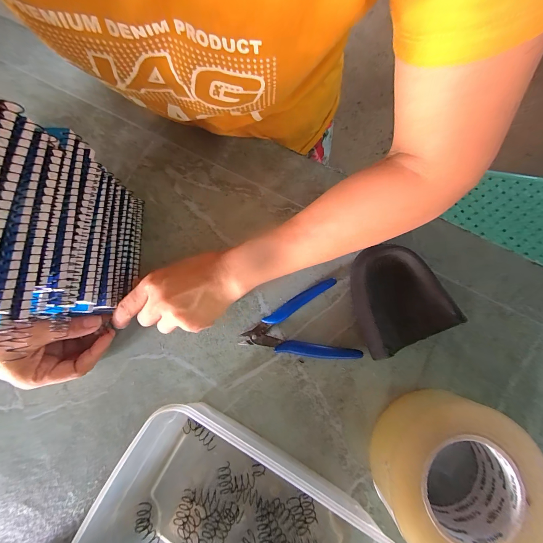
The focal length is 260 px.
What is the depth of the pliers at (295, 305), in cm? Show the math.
Edges: (240, 335), (363, 355)
Actual span parallel to the image plane ≈ 13.6 cm
Span in the image = √((363 − 240)² + (355 − 335)²) = 125 px
Distance = focal length × actual span / span in the image = 260 × 13.6 / 125 = 28.3 cm
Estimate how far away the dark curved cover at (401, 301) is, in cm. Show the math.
Edges: (375, 245), (420, 341)
Actual span parallel to the image plane ≈ 11.4 cm
Span in the image = √((420 − 375)² + (341 − 245)²) = 106 px
Distance = focal length × actual span / span in the image = 260 × 11.4 / 106 = 28.0 cm
